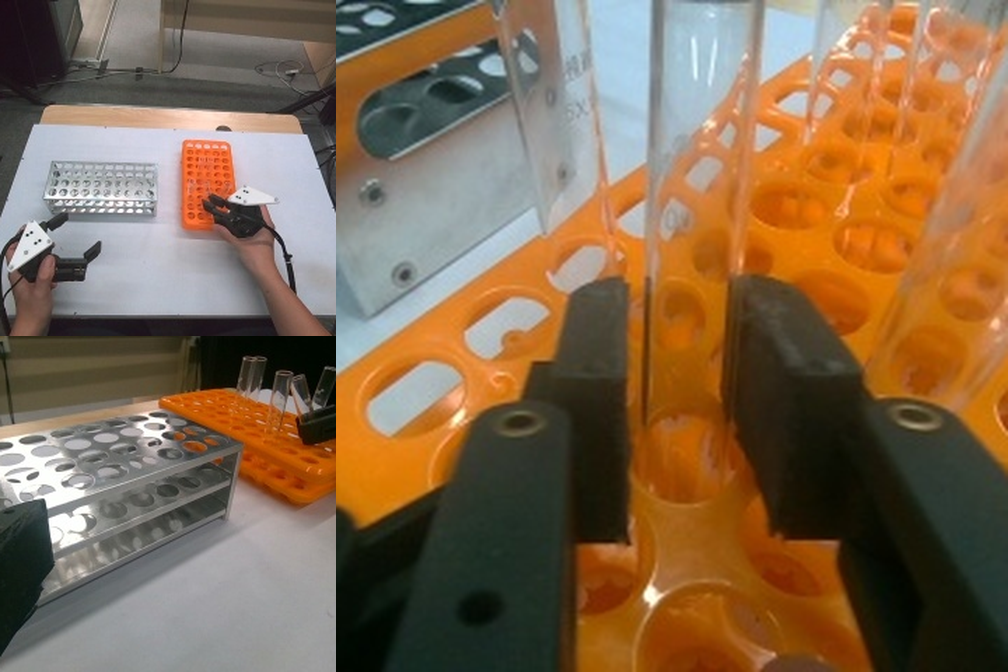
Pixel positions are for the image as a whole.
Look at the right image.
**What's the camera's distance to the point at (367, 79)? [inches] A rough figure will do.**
6 in

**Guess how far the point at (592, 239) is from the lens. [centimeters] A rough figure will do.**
13 cm

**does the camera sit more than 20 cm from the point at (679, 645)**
Nope

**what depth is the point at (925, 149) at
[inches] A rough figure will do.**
6 in

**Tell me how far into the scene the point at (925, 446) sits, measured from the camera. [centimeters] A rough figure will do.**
7 cm

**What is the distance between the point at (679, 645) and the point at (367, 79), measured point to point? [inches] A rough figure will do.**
6 in

